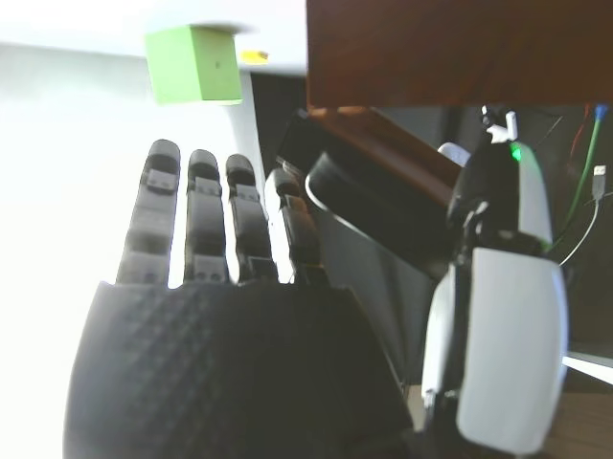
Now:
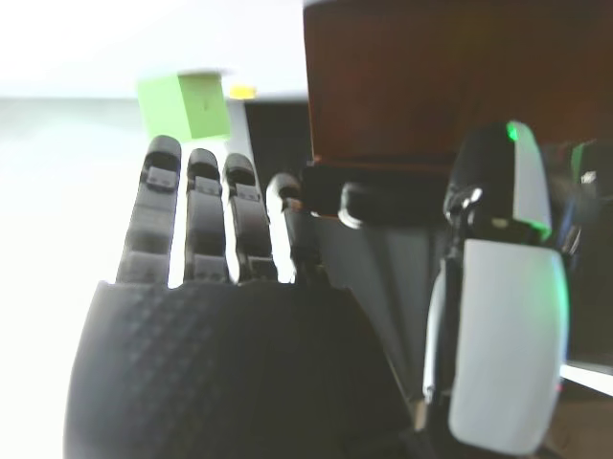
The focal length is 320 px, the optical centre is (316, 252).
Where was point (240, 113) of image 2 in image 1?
[248, 82]
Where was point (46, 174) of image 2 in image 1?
[46, 132]
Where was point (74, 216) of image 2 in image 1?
[74, 179]
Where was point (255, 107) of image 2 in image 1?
[262, 78]
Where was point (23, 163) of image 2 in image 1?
[22, 118]
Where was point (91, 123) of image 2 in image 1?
[94, 82]
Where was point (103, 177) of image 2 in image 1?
[105, 140]
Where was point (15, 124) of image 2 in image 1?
[15, 76]
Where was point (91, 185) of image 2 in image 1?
[92, 148]
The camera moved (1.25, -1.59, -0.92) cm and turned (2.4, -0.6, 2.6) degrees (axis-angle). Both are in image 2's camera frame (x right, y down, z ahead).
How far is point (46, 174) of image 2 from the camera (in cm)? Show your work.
Match in image 1: (46, 132)
Lens distortion: too large to triangulate
Depth ≈ 39.6 cm
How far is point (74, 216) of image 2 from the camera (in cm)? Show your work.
Match in image 1: (74, 179)
Lens distortion: too large to triangulate
Depth ≈ 43.4 cm
